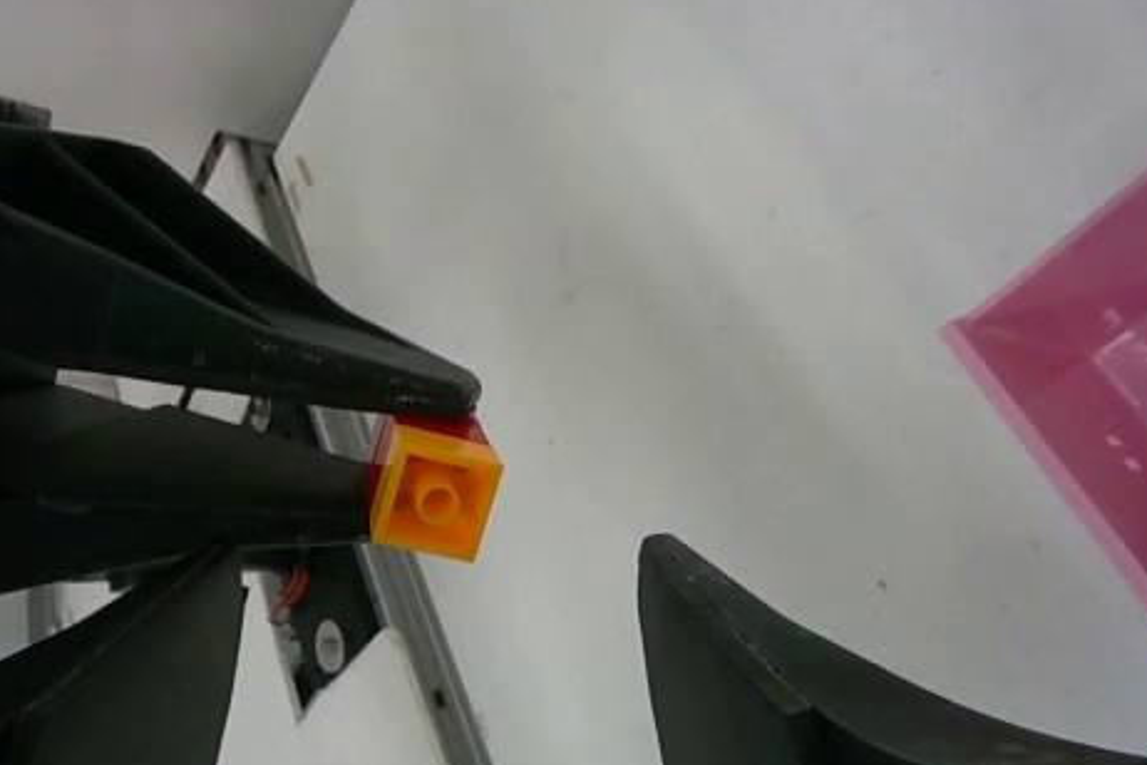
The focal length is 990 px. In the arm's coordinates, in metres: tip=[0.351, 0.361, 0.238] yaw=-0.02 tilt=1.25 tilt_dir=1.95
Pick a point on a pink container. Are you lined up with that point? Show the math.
Pink container: at (1118, 351)
Going straight down, the gripper lands at: (1014, 579)
Offset right in the picture ≈ 0.036 m
Offset up in the picture ≈ 0.059 m
Picture right, in the arm's axes = (cos(yaw), sin(yaw)) = (cos(-0.02), sin(-0.02)) = (1.000, -0.020)
Picture up, in the arm's axes = (-sin(yaw), cos(yaw)) = (0.020, 1.000)
Move = offset right × picture right + offset up × picture up = 0.036 × (1.000, -0.020) + 0.059 × (0.020, 1.000) = (0.037, 0.058) m
Goal = tip + move = (0.351, 0.361) + (0.037, 0.058) = (0.388, 0.419) m
Length of the move = √(0.037² + 0.058²) = 0.069 m
Lined up (within 0.02 m)? 0.069 ≥ 0.02, so no
